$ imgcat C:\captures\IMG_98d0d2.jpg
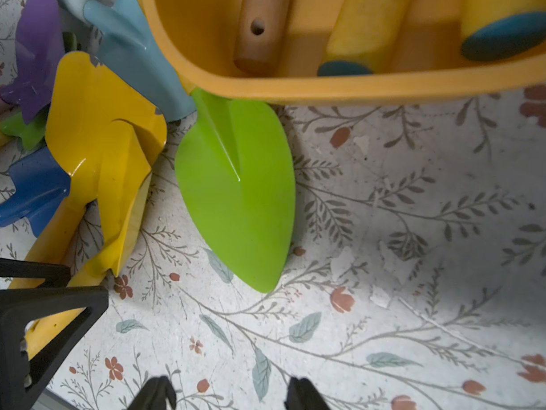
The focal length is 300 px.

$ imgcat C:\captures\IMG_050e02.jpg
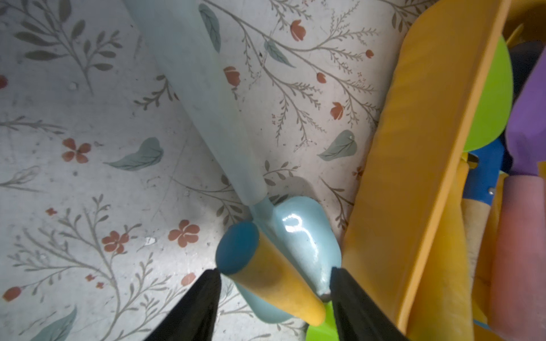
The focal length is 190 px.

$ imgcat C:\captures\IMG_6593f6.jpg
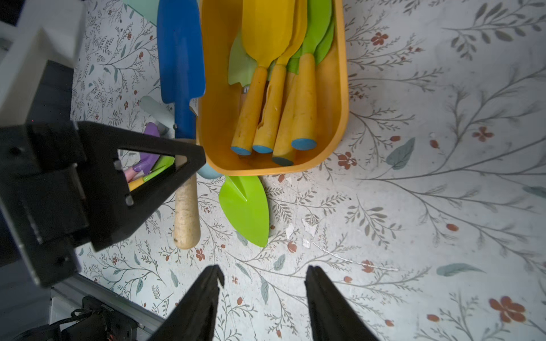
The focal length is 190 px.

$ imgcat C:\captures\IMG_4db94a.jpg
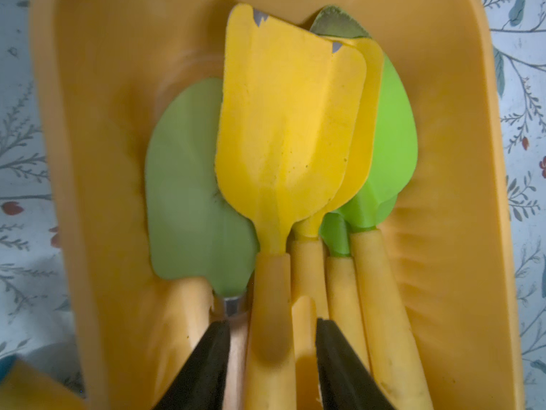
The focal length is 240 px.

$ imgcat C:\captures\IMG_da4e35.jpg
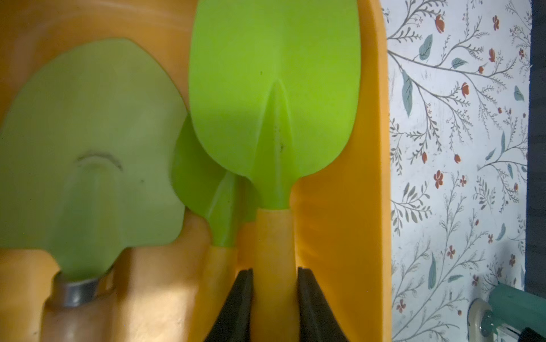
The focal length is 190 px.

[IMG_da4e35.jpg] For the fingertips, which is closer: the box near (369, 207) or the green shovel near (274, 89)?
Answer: box
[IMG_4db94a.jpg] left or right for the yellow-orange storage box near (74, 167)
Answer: left
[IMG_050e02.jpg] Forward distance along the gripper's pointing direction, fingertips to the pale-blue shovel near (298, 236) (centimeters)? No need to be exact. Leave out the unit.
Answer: 3
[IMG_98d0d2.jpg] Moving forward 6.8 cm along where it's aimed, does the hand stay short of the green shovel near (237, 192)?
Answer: yes
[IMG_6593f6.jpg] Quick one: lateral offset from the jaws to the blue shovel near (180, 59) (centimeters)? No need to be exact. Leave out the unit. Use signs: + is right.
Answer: -7
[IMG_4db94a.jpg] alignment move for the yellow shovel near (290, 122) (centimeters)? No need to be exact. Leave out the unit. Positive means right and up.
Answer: [+1, +7]
